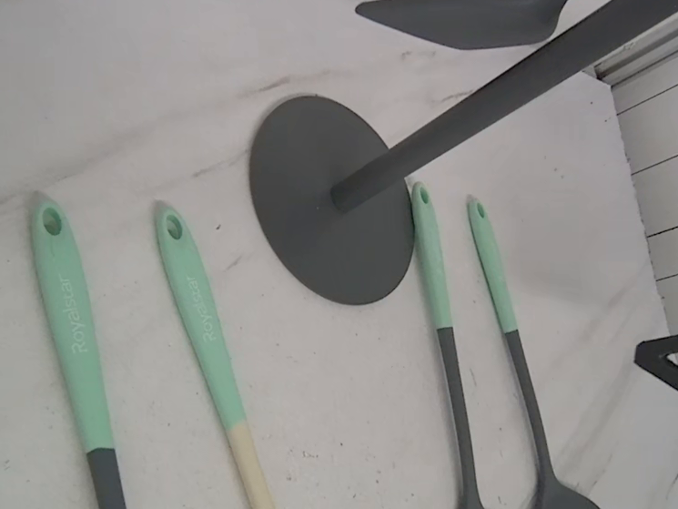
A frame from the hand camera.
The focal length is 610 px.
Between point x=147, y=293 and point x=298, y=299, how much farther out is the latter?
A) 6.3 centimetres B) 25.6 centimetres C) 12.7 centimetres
A
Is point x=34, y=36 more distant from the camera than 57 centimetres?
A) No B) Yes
A
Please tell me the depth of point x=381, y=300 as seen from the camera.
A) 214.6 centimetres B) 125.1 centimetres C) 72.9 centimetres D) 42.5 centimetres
D
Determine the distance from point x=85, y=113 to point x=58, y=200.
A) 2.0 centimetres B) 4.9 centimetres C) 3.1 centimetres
B
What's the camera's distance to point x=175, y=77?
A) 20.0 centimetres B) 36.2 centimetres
B
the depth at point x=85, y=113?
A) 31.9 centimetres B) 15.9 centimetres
A
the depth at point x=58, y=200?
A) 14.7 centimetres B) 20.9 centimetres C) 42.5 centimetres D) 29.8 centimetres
D
